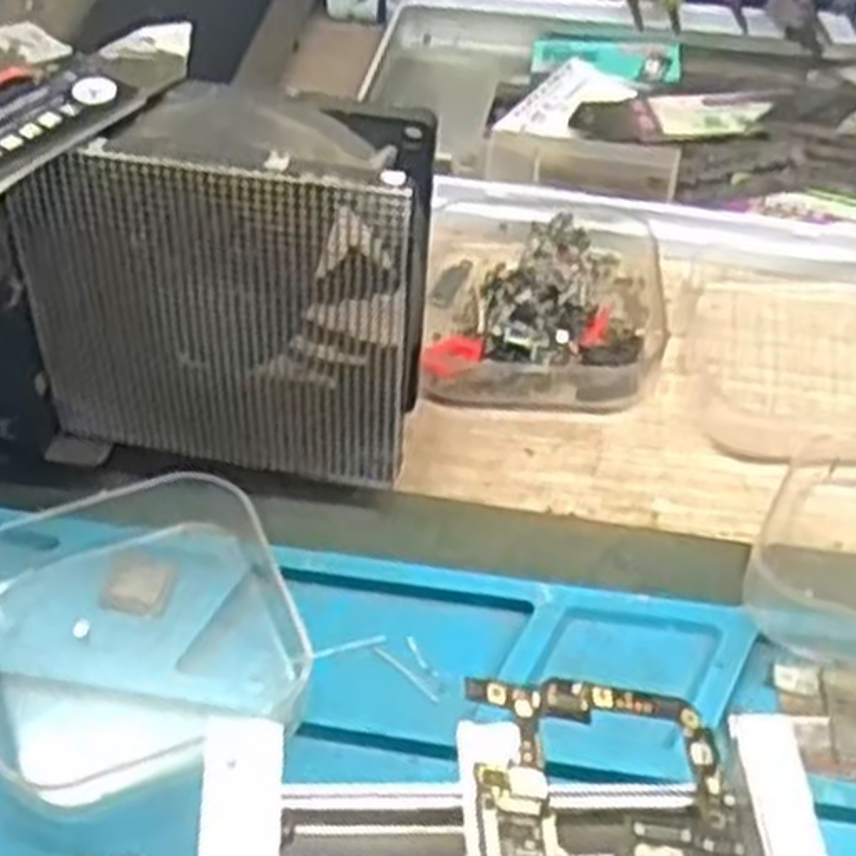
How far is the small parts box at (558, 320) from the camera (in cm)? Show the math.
Endpoints: (426, 307), (666, 307)
Real size ≈ 6.0 cm
Apparent size = 666 - 426 = 240 px
Focal length ≈ 1260 px
Distance = focal length * real size / apparent size = 1260 * 6.0 / 240 = 31.5 cm
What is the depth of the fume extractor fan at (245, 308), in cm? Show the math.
Endpoints: (5, 218), (429, 218)
Real size ≈ 8.9 cm
Apparent size = 429 - 5 = 424 px
Distance = focal length * real size / apparent size = 1260 * 8.9 / 424 = 26.4 cm
